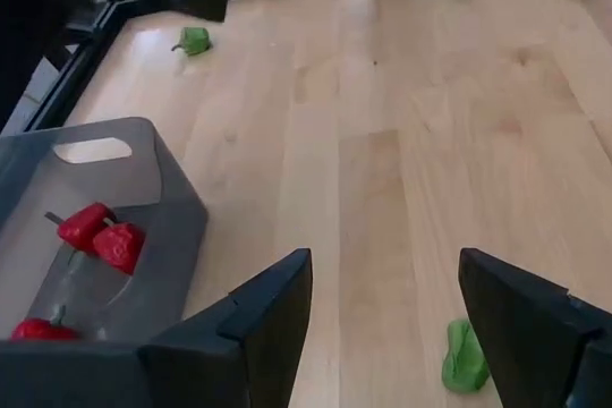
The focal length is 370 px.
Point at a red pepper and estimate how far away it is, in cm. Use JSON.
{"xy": [118, 241], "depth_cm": 24.8}
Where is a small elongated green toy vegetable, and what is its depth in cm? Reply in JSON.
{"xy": [194, 43], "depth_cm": 40.8}
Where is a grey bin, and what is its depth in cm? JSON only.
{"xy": [122, 306], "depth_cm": 18.5}
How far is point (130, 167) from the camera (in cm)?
26.0
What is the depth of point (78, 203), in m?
0.29
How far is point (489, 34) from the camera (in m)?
0.34
